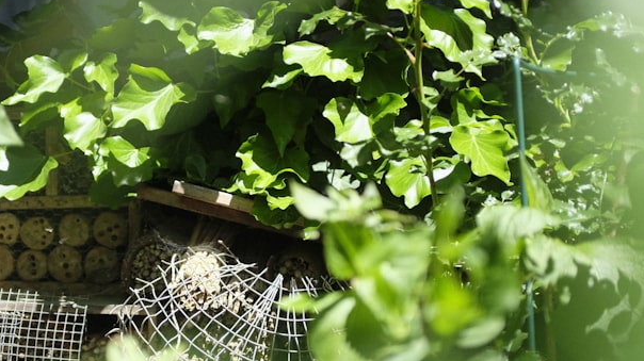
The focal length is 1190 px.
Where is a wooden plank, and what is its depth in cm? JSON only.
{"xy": [213, 196], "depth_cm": 199.3}
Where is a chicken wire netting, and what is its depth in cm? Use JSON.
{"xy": [241, 353], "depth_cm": 184.8}
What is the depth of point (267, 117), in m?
2.005
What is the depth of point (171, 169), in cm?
210.0
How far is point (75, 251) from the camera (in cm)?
233.9
